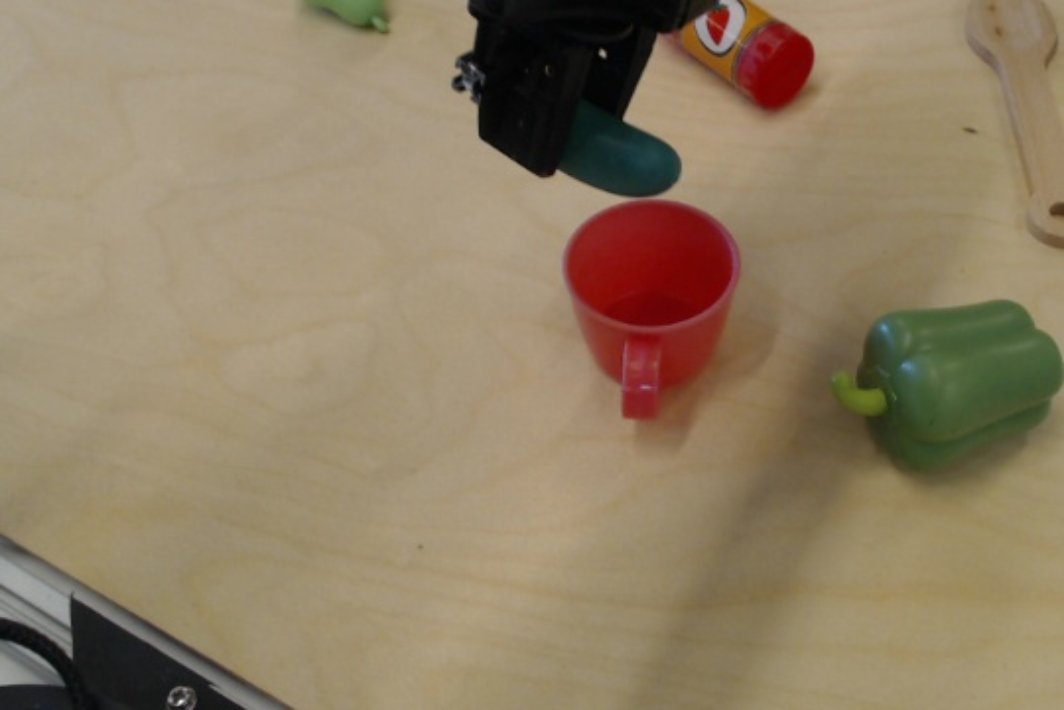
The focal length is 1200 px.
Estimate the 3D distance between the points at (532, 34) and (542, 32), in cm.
0.3
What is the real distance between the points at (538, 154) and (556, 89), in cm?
2.6
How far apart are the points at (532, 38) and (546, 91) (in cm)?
1.5
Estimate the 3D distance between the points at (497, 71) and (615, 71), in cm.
6.6
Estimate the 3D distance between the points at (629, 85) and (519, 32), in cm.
5.6
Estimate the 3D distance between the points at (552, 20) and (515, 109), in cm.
3.8
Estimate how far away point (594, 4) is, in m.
0.32
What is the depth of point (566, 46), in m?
0.33
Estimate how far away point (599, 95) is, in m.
0.38
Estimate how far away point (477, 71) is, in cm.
31.6
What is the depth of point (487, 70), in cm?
31.5
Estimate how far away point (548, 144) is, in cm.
34.9
